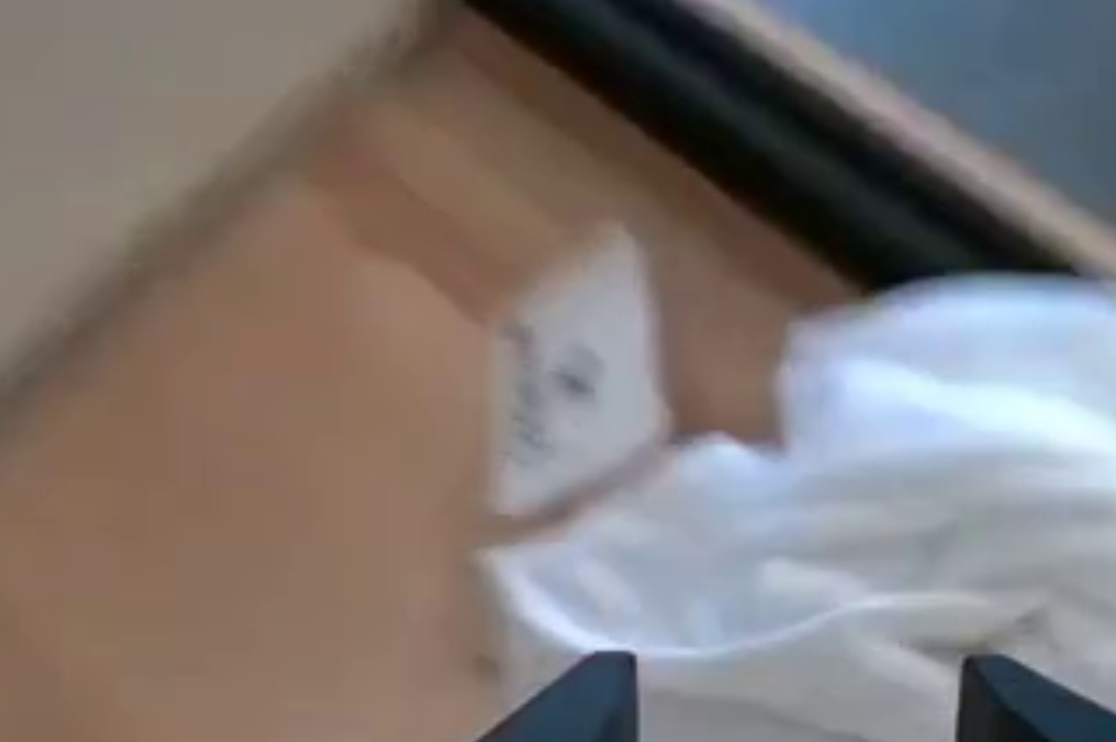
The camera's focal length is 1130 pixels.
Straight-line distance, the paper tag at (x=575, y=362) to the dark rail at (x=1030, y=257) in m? 0.089 m
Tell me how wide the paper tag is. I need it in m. 0.032 m
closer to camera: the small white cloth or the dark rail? the small white cloth
